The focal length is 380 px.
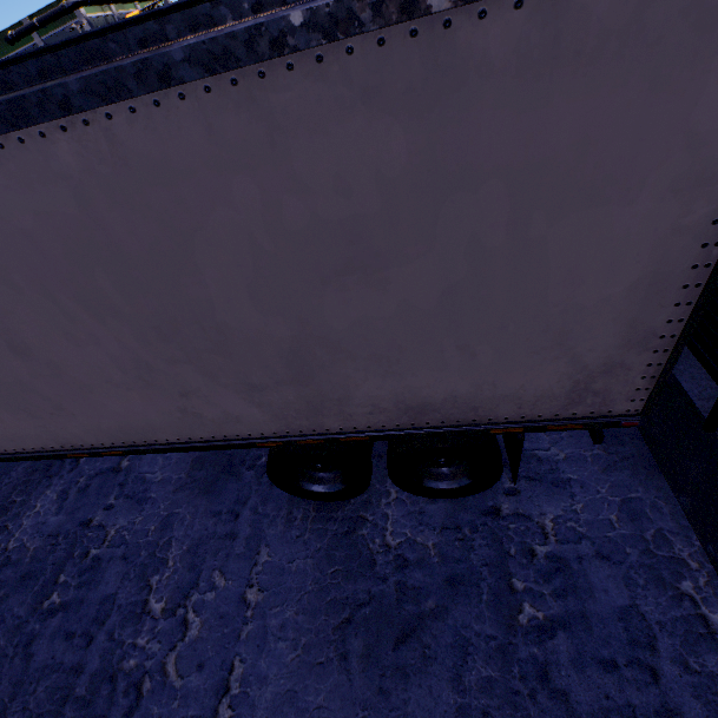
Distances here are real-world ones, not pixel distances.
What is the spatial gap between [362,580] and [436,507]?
1.03 m

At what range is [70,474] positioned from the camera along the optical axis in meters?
5.49

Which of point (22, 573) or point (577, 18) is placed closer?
point (577, 18)

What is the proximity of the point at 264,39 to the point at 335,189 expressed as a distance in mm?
596

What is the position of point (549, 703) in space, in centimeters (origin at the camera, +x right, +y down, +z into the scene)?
(139, 251, 274)

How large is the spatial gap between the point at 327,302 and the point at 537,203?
1.20 meters

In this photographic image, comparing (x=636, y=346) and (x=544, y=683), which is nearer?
(x=636, y=346)

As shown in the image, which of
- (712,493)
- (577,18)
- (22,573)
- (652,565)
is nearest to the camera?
(577,18)

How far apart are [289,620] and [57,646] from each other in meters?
2.52

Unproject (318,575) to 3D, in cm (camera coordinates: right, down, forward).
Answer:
(-40, 216, 371)

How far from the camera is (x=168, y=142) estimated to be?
1709 millimetres

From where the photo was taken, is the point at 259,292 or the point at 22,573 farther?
the point at 22,573

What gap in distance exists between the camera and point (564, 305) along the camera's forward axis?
2.18 metres

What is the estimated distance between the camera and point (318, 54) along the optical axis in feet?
4.80

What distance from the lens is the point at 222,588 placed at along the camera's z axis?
3.83 m

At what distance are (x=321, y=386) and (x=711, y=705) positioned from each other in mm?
3443

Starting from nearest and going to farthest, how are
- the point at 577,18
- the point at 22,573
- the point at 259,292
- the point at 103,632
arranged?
the point at 577,18, the point at 259,292, the point at 103,632, the point at 22,573

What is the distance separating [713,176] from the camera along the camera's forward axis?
5.49 feet

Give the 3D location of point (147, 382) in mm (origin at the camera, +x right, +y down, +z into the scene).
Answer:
(-1651, 187, 2923)

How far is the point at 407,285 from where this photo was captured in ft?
7.08

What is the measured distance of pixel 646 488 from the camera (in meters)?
3.62

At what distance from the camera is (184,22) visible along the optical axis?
4.75ft

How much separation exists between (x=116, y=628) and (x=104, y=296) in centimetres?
357
